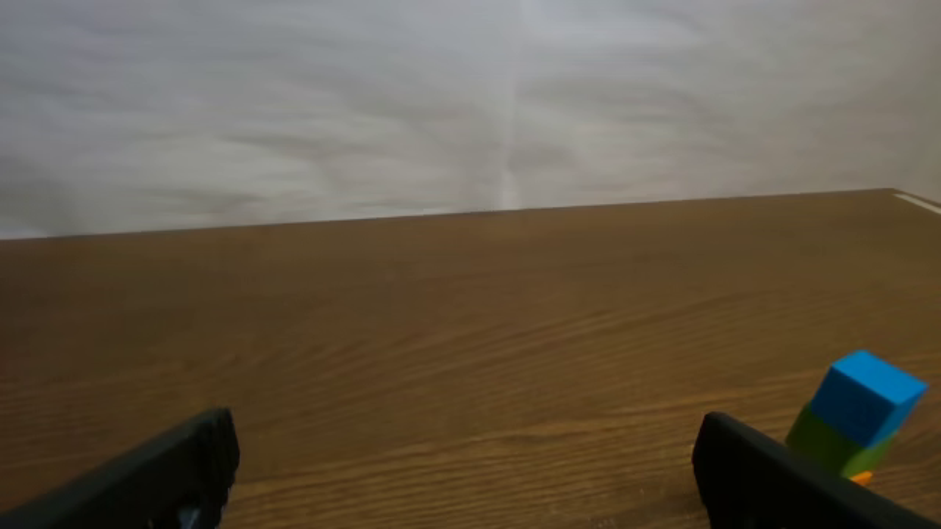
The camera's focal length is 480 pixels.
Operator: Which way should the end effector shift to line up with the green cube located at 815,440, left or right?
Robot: right
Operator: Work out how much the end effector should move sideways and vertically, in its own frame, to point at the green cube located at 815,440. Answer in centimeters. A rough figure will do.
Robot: Move the gripper 17 centimeters to the right and 10 centimeters down.
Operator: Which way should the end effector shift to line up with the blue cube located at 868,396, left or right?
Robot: right
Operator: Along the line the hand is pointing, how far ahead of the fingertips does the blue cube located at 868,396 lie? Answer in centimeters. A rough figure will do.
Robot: It's 10 centimeters.
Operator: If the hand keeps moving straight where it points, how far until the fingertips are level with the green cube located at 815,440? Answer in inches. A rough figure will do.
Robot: 4 inches.
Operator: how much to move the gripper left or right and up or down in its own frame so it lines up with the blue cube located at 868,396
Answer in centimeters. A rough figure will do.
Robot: The alignment correction needed for the blue cube located at 868,396 in the gripper's frame is 17 centimeters to the right and 7 centimeters down.
